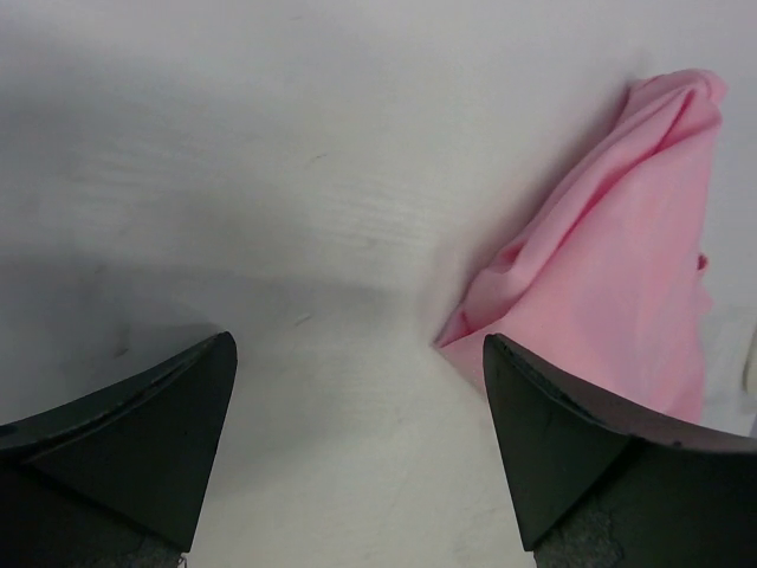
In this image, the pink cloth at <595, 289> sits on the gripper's right.
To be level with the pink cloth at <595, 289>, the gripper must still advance 58 mm.
